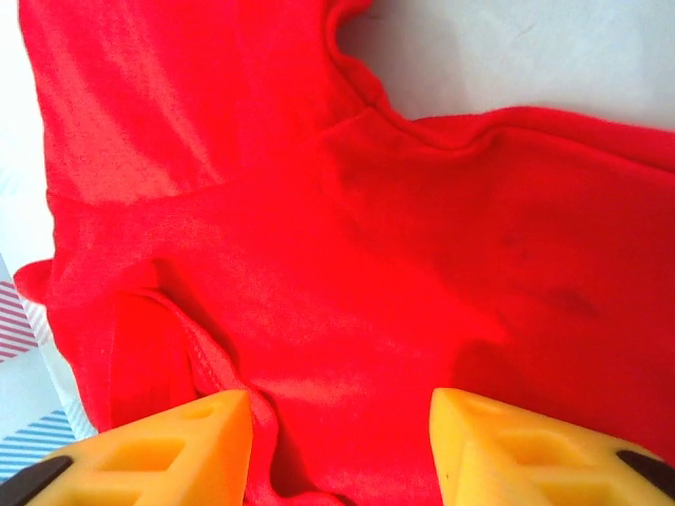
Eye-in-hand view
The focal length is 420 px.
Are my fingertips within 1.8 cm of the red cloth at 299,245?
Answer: No
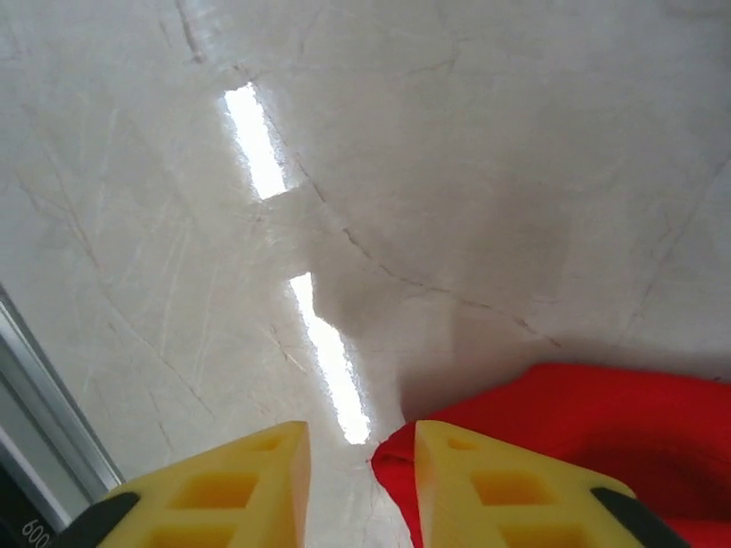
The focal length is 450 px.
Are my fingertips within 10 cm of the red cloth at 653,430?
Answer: Yes
